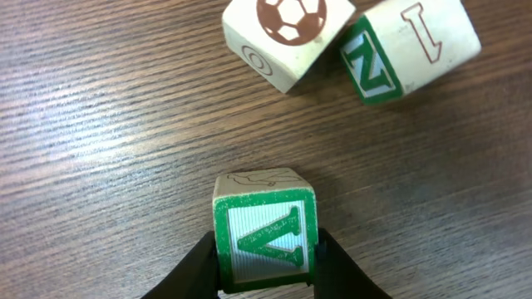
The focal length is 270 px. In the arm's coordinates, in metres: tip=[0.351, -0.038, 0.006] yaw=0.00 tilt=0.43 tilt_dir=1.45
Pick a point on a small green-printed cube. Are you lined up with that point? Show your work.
Small green-printed cube: at (264, 198)
Spot straight below the gripper: (263, 245)
Gap right in the picture ≈ -0.001 m
Gap up in the picture ≈ 0.020 m
Picture right, in the arm's axes = (cos(yaw), sin(yaw)) = (cos(0.00), sin(0.00)) = (1.000, 0.000)
Picture up, in the arm's axes = (-sin(yaw), cos(yaw)) = (0.000, 1.000)
Move = gap right * picture right + gap up * picture up = -0.001 * (1.000, 0.000) + 0.020 * (0.000, 1.000) = (-0.001, 0.020) m
New position = tip + move = (0.351, -0.038) + (-0.001, 0.020) = (0.350, -0.018) m
Distance to move = sqrt((-0.001)^2 + 0.020^2) = 0.02002 m
Lined up (within 0.02 m)? 0.02002 >= 0.02, so no
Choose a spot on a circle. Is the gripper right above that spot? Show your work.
Circle: at (293, 19)
Spot straight below the gripper: (263, 245)
Gap right in the picture ≈ 0.008 m
Gap up in the picture ≈ 0.074 m
Picture right, in the arm's axes = (cos(yaw), sin(yaw)) = (cos(0.00), sin(0.00)) = (1.000, 0.000)
Picture up, in the arm's axes = (-sin(yaw), cos(yaw)) = (0.000, 1.000)
Move = gap right * picture right + gap up * picture up = 0.008 * (1.000, 0.000) + 0.074 * (0.000, 1.000) = (0.008, 0.074) m
New position = tip + move = (0.351, -0.038) + (0.008, 0.074) = (0.359, 0.036) m
Distance to move = sqrt(0.008^2 + 0.074^2) = 0.074 m
Lined up (within 0.02 m)? 0.074 >= 0.02, so no
